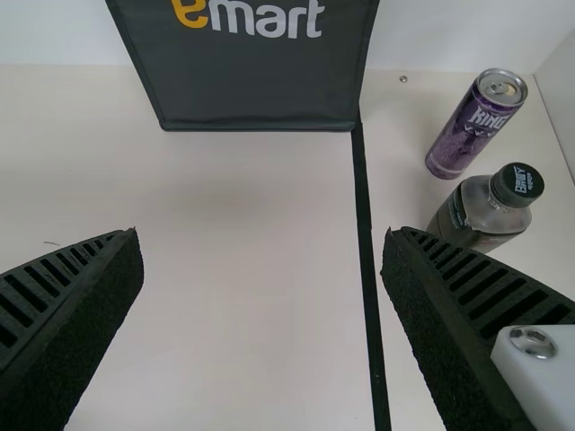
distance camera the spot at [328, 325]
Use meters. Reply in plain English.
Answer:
Measured from the camera, the spot at [328, 325] is 0.417m away.
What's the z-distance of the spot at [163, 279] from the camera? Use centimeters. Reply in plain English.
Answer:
The spot at [163, 279] is at a depth of 43.6cm.
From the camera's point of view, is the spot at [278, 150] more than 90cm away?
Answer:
No.
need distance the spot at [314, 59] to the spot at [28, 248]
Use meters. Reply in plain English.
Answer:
Going straight from the spot at [314, 59] to the spot at [28, 248] covers 0.430m.
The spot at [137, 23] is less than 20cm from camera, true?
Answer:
No.
